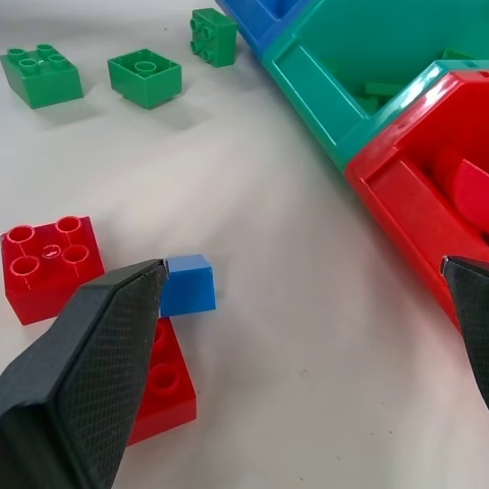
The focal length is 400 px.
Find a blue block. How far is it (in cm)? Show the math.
Pixel: (187, 283)
Edge pixels: (183, 255), (188, 314)
Size in pixels = √((188 - 183)² + (314 - 255)²) = 59 px
Real size ≈ 2.2 cm
Distance from the camera = focal length · real size / size in pixels = 400 · 2.2 / 59 = 14.9 cm
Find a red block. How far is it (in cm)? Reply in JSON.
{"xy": [50, 263], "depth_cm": 14.4}
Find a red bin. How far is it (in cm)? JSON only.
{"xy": [417, 194], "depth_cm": 18.0}
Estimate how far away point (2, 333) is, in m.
0.147
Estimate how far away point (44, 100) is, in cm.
23.7
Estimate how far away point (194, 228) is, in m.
0.198
